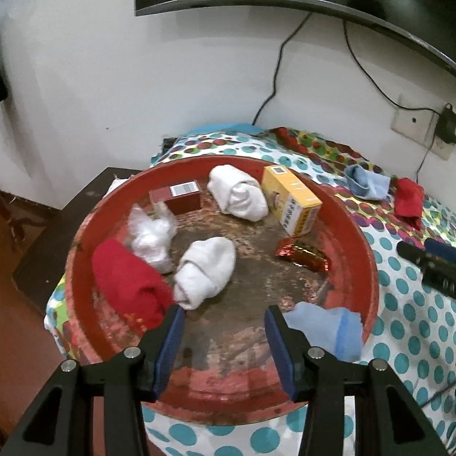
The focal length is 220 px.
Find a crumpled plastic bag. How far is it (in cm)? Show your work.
Location: (151, 235)
Edges: (128, 233), (173, 238)
Apparent size = sqrt((173 - 128)^2 + (238 - 233)^2) = 45 px
Physical size ≈ 4.8 cm
Depth = focal length * physical size / apparent size = 220 * 4.8 / 45 = 23.5 cm
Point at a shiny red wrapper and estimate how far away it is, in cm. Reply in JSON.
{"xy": [304, 255], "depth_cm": 22.9}
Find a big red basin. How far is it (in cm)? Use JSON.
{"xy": [365, 250], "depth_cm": 20.8}
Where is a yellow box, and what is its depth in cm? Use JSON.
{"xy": [293, 203], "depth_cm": 24.1}
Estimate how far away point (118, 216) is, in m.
0.271
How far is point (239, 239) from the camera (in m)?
0.261
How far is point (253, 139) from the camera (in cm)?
39.0
